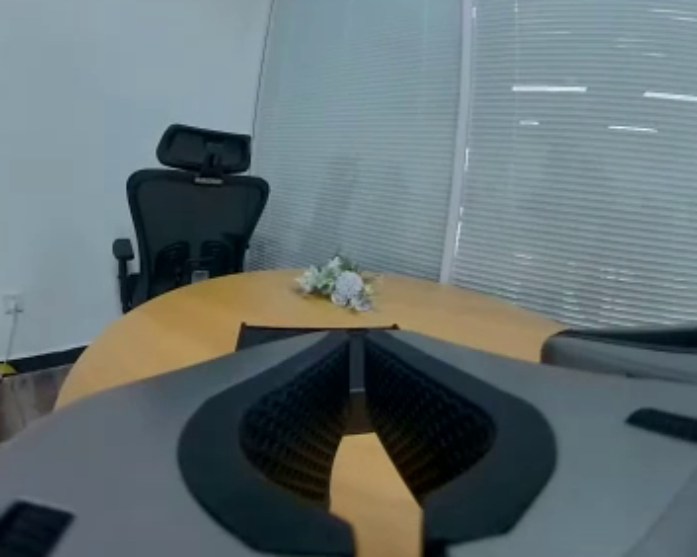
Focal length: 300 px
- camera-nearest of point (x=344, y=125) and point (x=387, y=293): point (x=387, y=293)
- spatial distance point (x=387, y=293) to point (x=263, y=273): 36 cm
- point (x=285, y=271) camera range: 91 cm
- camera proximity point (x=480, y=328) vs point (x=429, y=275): point (x=480, y=328)
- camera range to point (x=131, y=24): 86 cm
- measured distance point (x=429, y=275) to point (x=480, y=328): 42 cm
